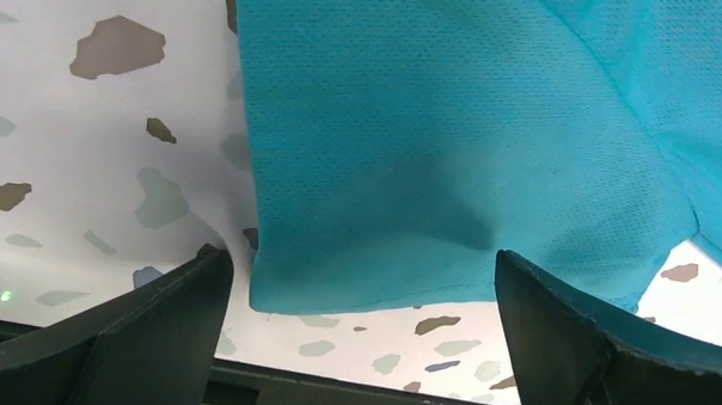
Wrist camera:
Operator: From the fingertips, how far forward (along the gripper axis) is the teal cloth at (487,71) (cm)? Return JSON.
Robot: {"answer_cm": 2.3}
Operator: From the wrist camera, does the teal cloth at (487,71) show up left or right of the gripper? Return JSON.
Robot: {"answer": "right"}
